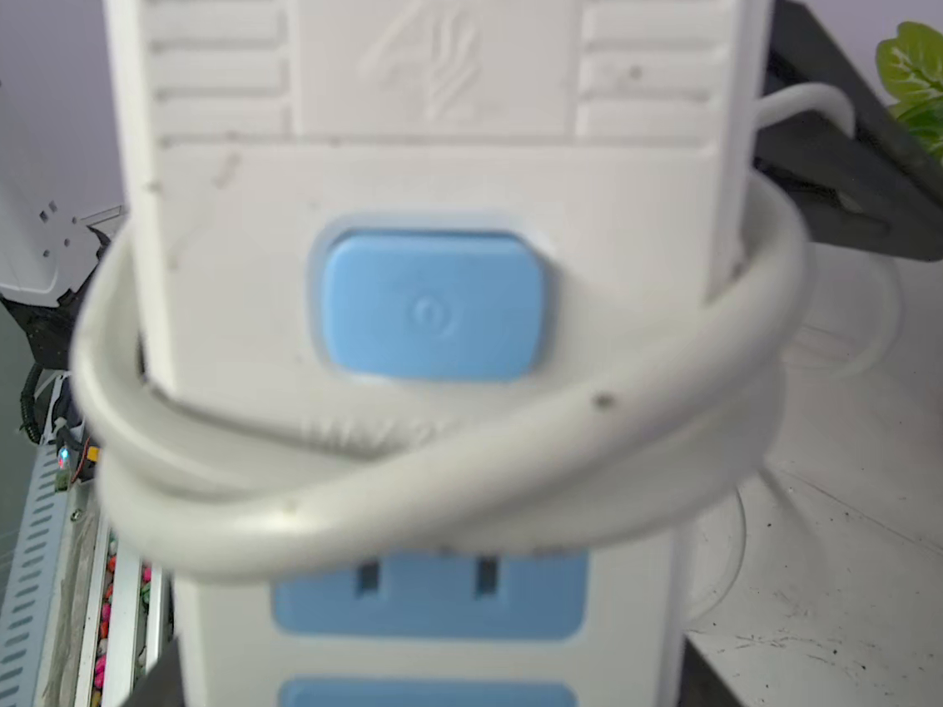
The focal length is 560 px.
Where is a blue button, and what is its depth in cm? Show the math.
Pixel: (432, 304)
Opposite edges: (319, 303), (545, 308)
Size in pixels = √((545 − 319)² + (308 − 303)²) = 226 px
Actual size ≈ 2.1 cm
Distance = focal length × actual size / size in pixels = 560 × 2.1 / 226 = 5.2 cm
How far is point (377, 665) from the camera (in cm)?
6.4
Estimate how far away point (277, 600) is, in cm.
6.1
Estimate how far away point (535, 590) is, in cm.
6.1
